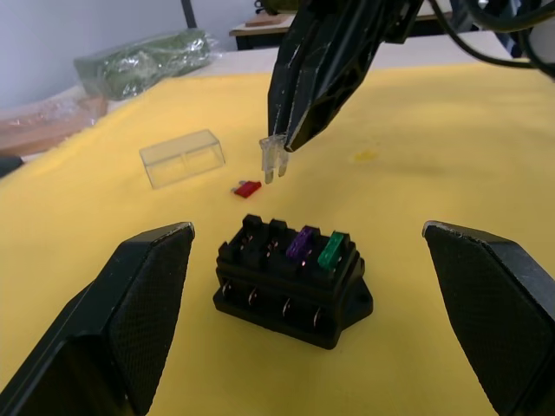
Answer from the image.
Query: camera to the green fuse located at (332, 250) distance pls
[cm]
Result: 14.9 centimeters
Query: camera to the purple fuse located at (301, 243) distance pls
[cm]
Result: 15.5 centimeters
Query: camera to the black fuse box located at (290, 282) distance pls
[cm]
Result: 14.8 centimeters
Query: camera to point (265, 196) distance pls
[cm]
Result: 25.5 centimeters
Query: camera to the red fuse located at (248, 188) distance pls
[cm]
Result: 26.1 centimeters
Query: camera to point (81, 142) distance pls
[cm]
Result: 40.7 centimeters
